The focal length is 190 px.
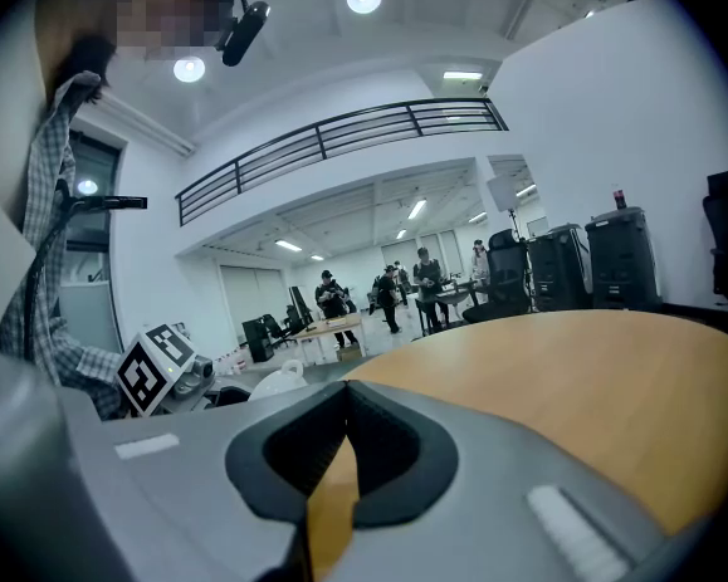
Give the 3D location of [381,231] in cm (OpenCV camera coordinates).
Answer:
(44.5, -146.4, 458.8)

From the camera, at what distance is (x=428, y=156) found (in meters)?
2.267

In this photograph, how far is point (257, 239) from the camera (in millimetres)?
3733

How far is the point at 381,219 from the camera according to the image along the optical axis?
14.512 ft

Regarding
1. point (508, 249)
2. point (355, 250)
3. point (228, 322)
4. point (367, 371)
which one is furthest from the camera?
point (355, 250)

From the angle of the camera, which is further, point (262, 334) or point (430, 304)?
point (262, 334)

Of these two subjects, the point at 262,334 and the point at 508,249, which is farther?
the point at 262,334

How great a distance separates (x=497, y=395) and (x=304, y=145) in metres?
3.566

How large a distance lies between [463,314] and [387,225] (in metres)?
3.348

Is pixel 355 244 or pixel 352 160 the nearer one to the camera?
pixel 352 160

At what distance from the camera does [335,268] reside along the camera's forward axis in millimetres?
4946

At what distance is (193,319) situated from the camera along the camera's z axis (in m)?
2.813

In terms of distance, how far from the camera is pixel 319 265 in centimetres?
495.6

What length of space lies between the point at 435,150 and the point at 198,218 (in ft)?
13.257

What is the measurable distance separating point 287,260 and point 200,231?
248.9 cm

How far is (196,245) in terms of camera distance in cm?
266.5

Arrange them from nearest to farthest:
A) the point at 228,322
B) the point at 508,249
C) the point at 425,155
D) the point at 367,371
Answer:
1. the point at 367,371
2. the point at 508,249
3. the point at 425,155
4. the point at 228,322

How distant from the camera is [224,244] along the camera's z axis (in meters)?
3.371

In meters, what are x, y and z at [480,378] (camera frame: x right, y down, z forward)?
(0.252, 0.187, 0.355)

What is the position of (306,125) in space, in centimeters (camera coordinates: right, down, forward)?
(-92.4, -279.0, 248.5)

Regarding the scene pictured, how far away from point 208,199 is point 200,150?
4.386 feet

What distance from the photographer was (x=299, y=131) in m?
2.459

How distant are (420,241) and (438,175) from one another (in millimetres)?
2048
